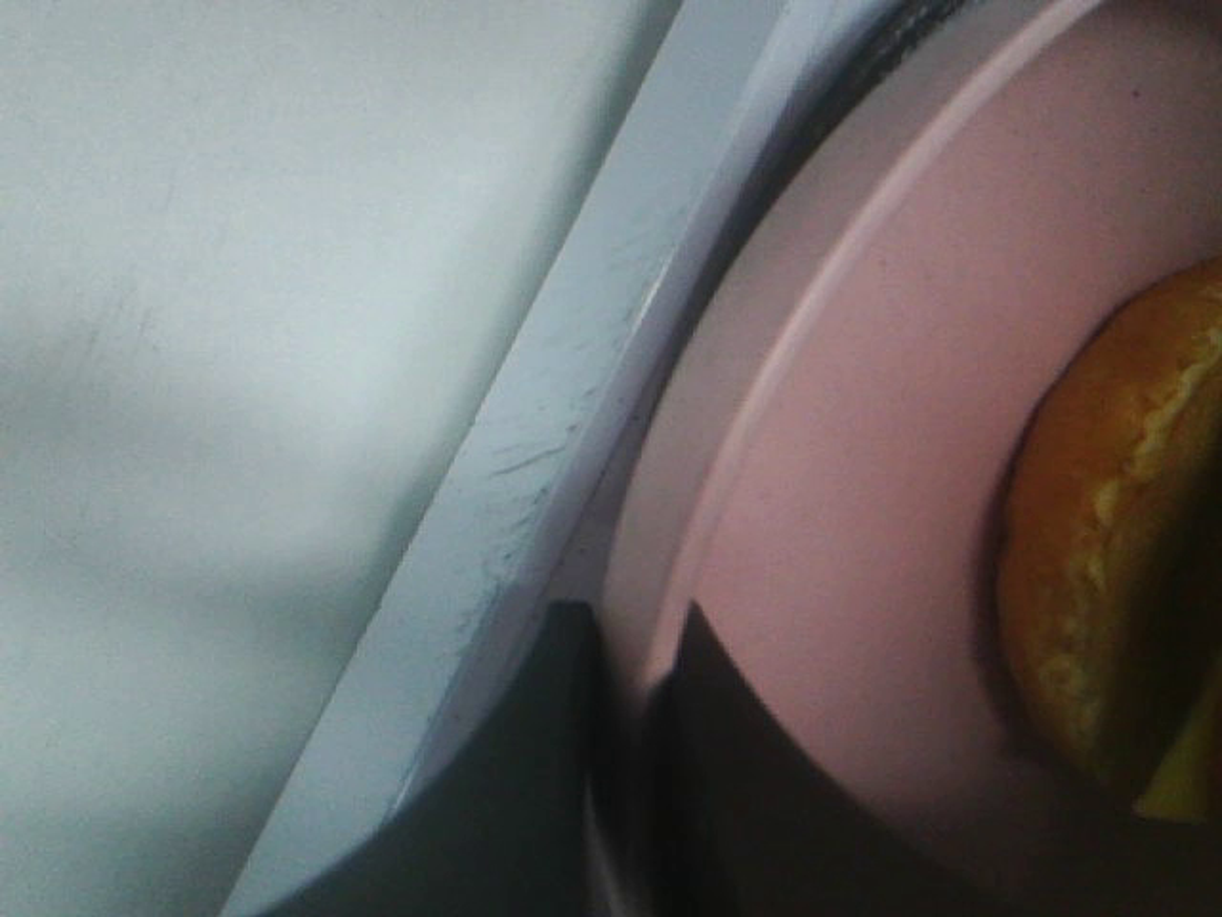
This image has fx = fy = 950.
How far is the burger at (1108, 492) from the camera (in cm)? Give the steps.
Actual span ≈ 6.7 cm
Edges: (1108, 321), (1108, 793)
Span in pixels = 793 - 321 = 472 px
Distance = focal length * actual span / span in pixels = 950 * 6.7 / 472 = 13.5 cm
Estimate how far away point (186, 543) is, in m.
0.156
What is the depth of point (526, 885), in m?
0.062
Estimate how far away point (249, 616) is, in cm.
16.4
